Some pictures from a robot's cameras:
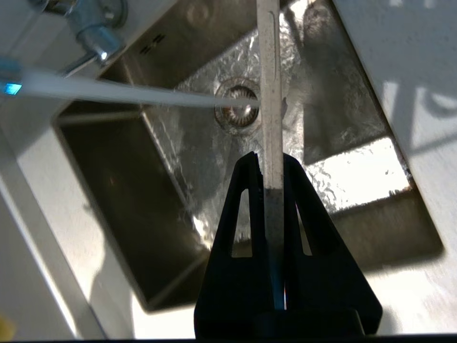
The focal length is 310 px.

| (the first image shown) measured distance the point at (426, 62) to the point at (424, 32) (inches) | 1.2 |
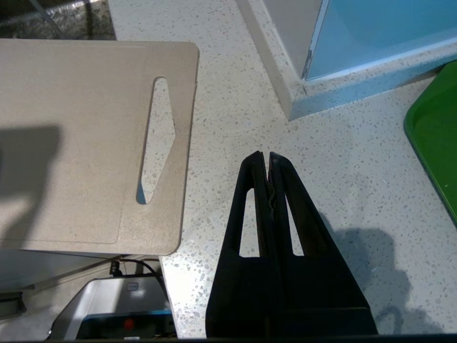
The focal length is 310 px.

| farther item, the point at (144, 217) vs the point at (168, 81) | point at (168, 81) |
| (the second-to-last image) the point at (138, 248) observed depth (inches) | 23.7 |
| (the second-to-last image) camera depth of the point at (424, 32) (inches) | 12.1 |
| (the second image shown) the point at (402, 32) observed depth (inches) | 11.0 |
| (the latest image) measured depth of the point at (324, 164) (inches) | 13.0 |
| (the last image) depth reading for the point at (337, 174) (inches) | 12.8 |
